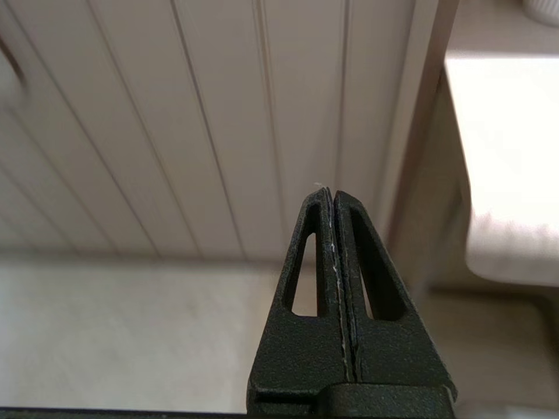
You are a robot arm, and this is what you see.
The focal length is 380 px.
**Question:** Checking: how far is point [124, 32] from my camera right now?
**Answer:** 59.6cm

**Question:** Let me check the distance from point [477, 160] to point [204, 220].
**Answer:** 78.7cm

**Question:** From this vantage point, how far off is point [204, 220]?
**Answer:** 100.3cm

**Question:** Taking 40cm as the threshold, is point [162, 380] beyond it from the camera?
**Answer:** Yep

